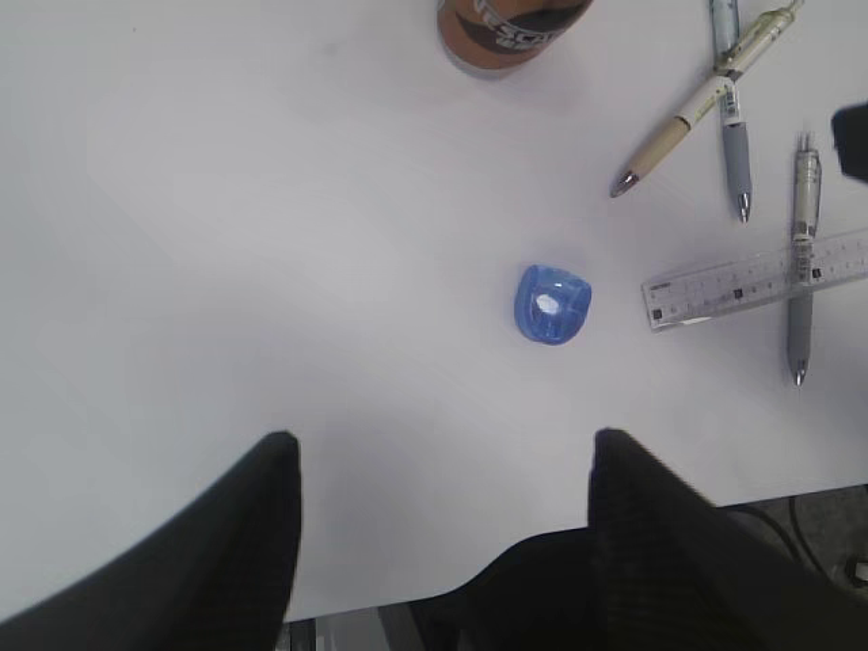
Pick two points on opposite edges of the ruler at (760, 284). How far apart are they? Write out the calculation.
Real size ≈ 2.9 cm
Edges: (753, 256), (765, 304)
Apparent size = sqrt((765 - 753)^2 + (304 - 256)^2) = 49 px
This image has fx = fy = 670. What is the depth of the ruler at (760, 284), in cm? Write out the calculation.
Depth = focal length * real size / apparent size = 670 * 2.9 / 49 = 39.7 cm
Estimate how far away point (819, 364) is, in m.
0.41
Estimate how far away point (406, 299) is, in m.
0.35
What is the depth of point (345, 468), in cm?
34.8
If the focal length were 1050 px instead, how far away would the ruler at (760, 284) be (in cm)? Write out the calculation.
Depth = focal length * real size / apparent size = 1050 * 2.9 / 49 = 62.1 cm
